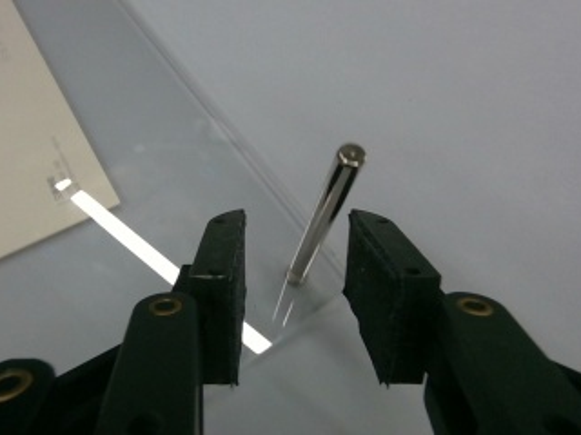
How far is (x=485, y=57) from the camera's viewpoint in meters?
0.21

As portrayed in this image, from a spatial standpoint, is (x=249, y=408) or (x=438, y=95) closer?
(x=249, y=408)

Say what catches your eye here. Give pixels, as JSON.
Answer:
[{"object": "thin metal pin", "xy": [324, 218]}]

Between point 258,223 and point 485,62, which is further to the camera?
point 485,62

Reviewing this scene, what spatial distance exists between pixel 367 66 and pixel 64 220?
0.15m

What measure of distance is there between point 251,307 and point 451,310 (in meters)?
0.07

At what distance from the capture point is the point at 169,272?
13.1 cm

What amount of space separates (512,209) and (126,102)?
6.59 inches

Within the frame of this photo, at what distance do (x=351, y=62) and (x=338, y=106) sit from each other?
0.03m

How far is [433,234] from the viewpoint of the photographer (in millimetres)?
155

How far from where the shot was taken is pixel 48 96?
15.8cm

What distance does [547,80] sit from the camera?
0.697 feet

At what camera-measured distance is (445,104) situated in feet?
0.63

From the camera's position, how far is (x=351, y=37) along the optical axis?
0.21 metres

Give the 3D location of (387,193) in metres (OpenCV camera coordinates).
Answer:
(0.039, -0.010, 0.162)

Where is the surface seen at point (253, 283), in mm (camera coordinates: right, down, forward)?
(-13, 22, 134)

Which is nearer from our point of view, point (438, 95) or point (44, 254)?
point (44, 254)

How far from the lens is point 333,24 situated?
21.1 centimetres
